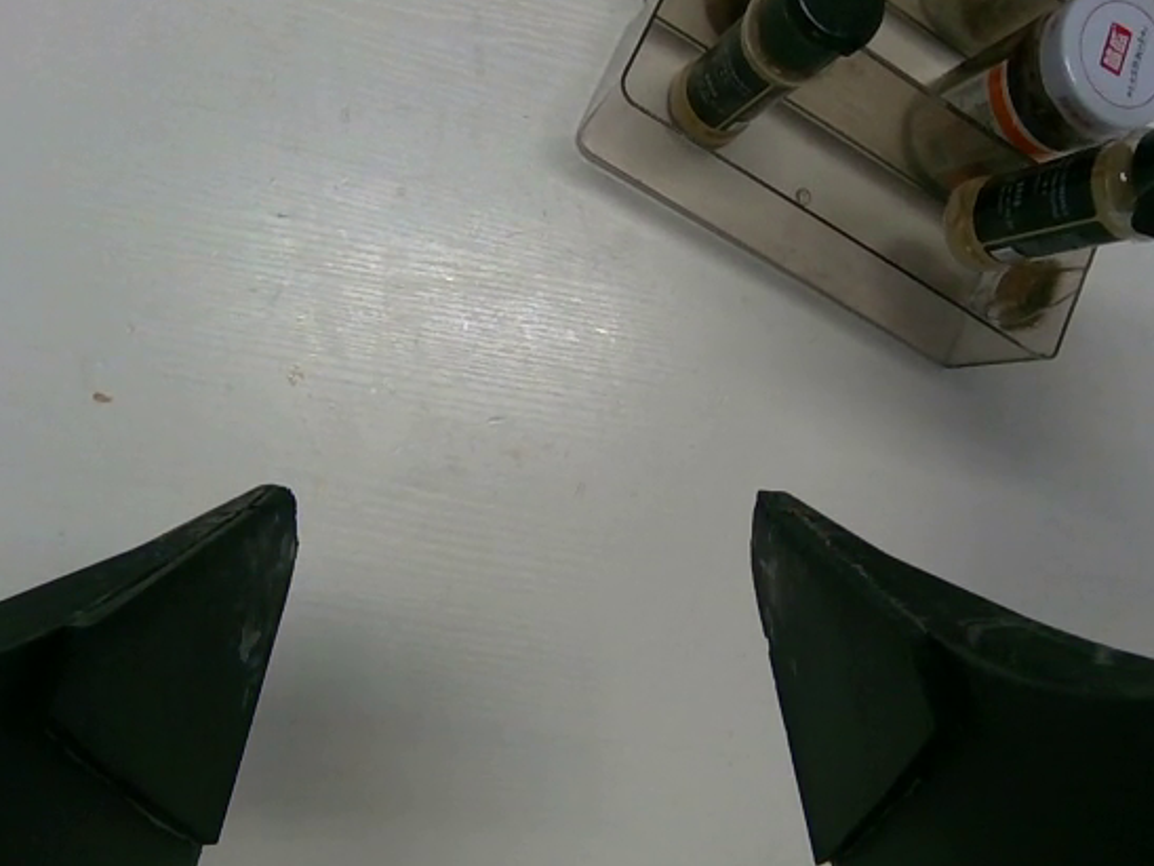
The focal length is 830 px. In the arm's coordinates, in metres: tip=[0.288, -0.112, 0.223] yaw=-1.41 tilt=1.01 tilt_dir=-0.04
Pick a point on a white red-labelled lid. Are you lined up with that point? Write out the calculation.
White red-labelled lid: pixel (1108, 47)
Spot straight below the gripper: (390, 497)
Offset right in the image ≈ 0.274 m
Offset up in the image ≈ 0.183 m
Image right, in the arm's axes = (cos(yaw), sin(yaw)) = (cos(-1.41), sin(-1.41)) = (0.160, -0.987)
Image up, in the arm's axes = (-sin(yaw), cos(yaw)) = (0.987, 0.160)
Move = offset right × image right + offset up × image up = 0.274 × (0.160, -0.987) + 0.183 × (0.987, 0.160) = (0.224, -0.241) m
New position = tip + move = (0.288, -0.112) + (0.224, -0.241) = (0.512, -0.353) m
Length of the move = √(0.224² + (-0.241)²) = 0.329 m
Lined up (within 0.02 m)? 0.329 ≥ 0.02, so no
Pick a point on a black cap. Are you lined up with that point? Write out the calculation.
Black cap: pixel (824, 11)
Spot straight below the gripper: (390, 497)
Offset right in the image ≈ 0.134 m
Offset up in the image ≈ 0.170 m
Image right, in the arm's axes = (cos(yaw), sin(yaw)) = (cos(-1.41), sin(-1.41)) = (0.160, -0.987)
Image up, in the arm's axes = (-sin(yaw), cos(yaw)) = (0.987, 0.160)
Move = offset right × image right + offset up × image up = 0.134 × (0.160, -0.987) + 0.170 × (0.987, 0.160) = (0.189, -0.105) m
New position = tip + move = (0.288, -0.112) + (0.189, -0.105) = (0.477, -0.217) m
Length of the move = √(0.189² + (-0.105)²) = 0.216 m
Lined up (within 0.02 m)? 0.216 ≥ 0.02, so no
